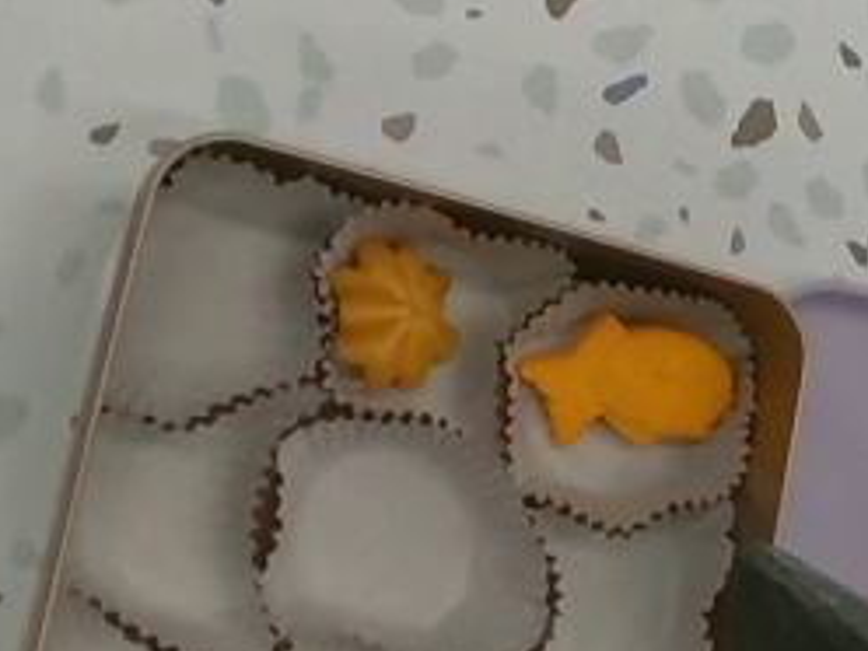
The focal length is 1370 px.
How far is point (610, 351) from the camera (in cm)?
39.5
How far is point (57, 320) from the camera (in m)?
0.373
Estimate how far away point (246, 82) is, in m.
0.393
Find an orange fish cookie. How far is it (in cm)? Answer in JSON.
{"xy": [656, 383], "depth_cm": 39.6}
